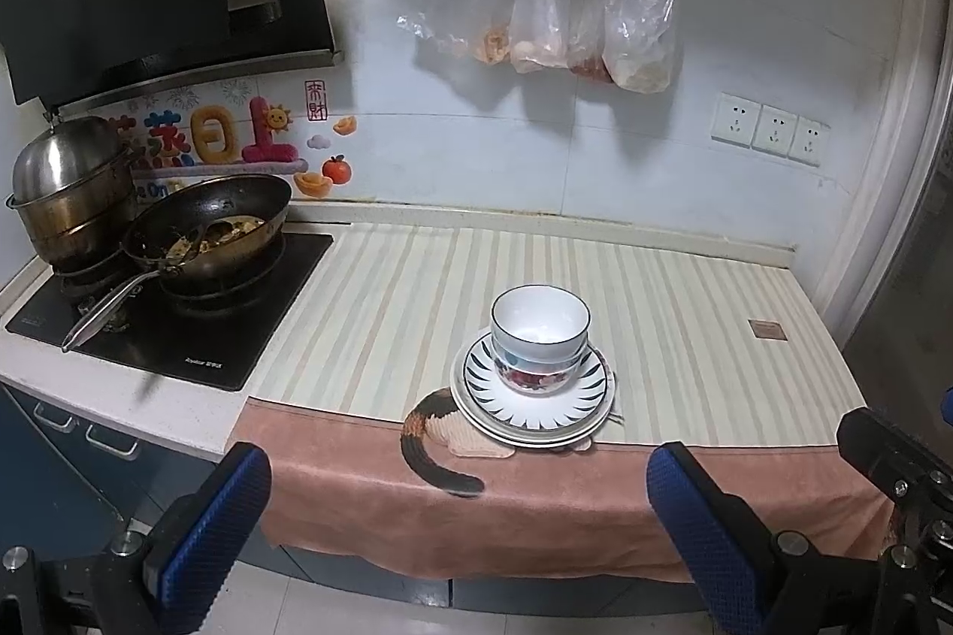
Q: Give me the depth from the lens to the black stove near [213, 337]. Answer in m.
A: 0.689 m.
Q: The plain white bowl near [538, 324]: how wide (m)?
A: 0.119 m.
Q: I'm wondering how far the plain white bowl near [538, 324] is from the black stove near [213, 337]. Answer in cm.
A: 51.8 cm.
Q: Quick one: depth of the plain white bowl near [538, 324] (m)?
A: 0.587 m.
